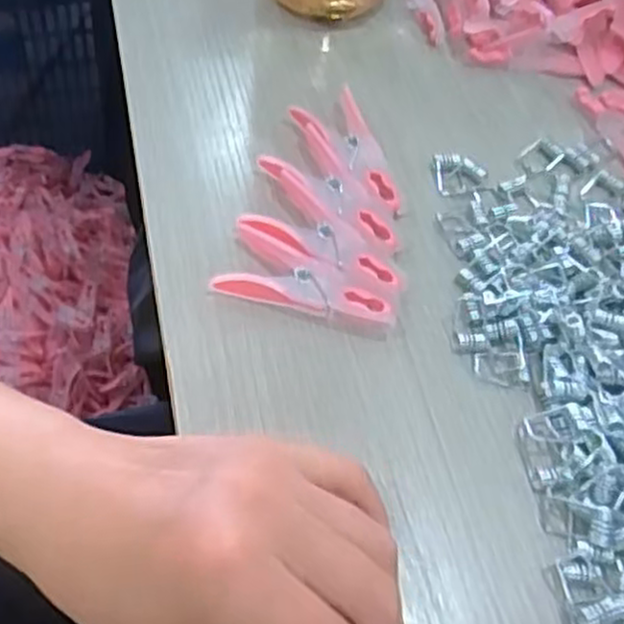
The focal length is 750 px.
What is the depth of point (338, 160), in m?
0.372
